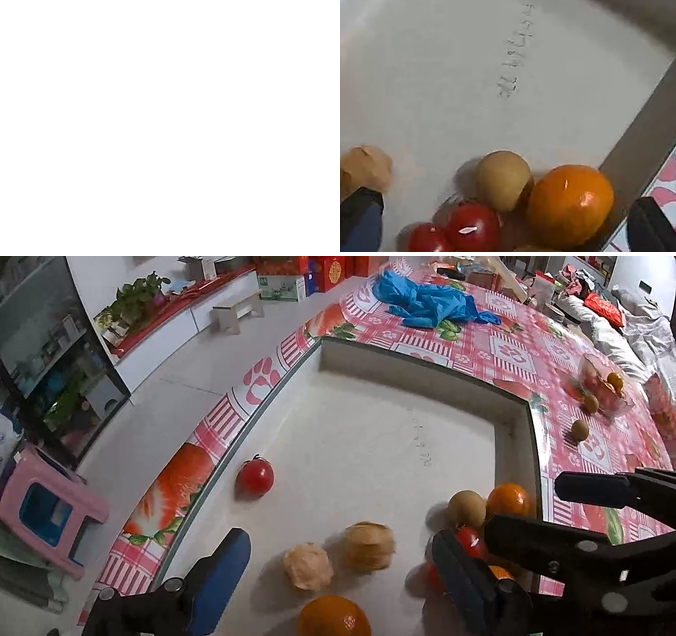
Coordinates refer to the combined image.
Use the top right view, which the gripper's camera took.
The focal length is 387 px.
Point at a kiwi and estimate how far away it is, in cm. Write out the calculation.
Pixel: (503, 180)
Opposite edges: (488, 205), (517, 154)
Span in the image = √((517 - 488)² + (205 - 154)²) = 59 px
True span ≈ 2.5 cm
Distance = focal length · true span / span in the image = 387 · 2.5 / 59 = 16.4 cm
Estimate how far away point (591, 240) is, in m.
0.145
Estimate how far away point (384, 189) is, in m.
0.179
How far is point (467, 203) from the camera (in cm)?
16.5
